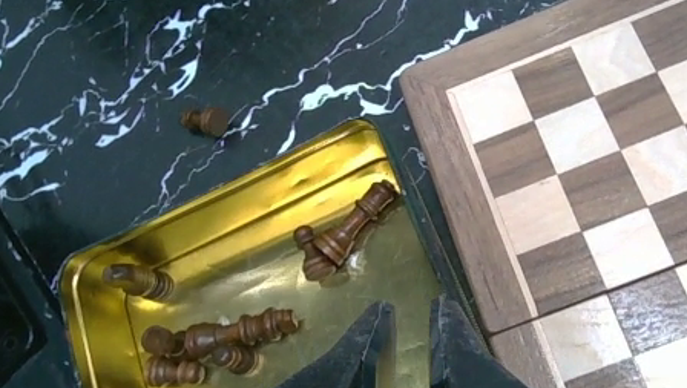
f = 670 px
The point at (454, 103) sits 324 mm from the camera.
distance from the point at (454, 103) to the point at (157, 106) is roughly 189 mm
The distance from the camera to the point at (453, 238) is 302 mm.
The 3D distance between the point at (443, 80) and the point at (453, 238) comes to 82 mm.
